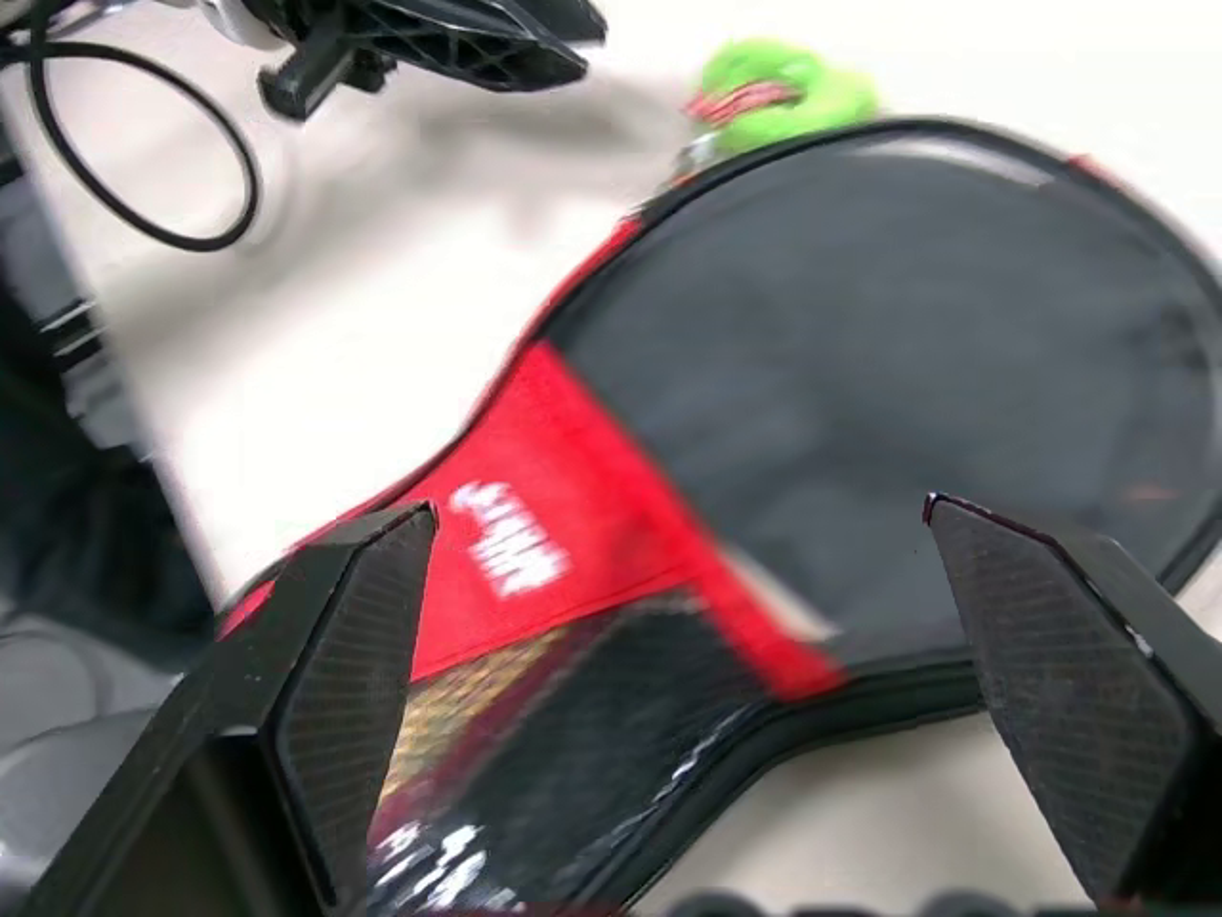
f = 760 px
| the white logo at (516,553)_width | 1.9 cm |
